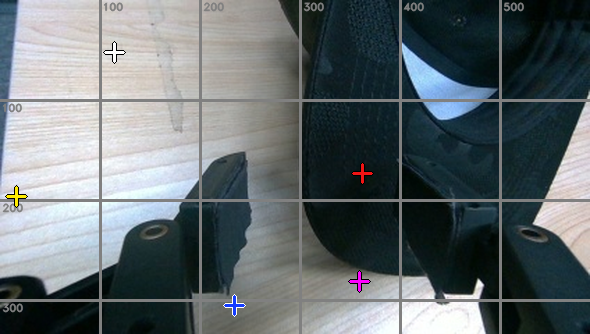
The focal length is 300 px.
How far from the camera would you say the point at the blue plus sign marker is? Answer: About 5.3in
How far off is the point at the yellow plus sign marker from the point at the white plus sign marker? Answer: About 4.0in
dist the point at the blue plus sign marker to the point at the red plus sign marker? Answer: About 3.2in
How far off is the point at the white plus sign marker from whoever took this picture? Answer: About 7.4in
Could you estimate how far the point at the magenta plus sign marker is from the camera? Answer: About 6.0in
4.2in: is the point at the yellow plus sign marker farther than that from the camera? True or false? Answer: True
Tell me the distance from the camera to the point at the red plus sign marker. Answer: About 4.5in
